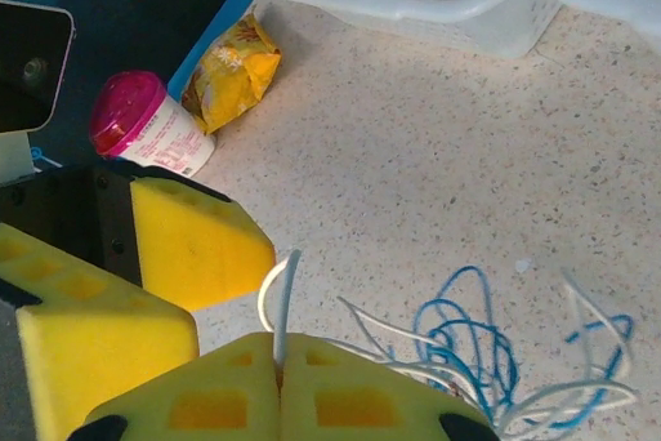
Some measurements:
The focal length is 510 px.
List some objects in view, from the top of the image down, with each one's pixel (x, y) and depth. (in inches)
- yellow snack bag: [233, 75], 20.0 in
- white cup with pink lid: [134, 119], 18.5 in
- blue cable: [495, 381], 10.9 in

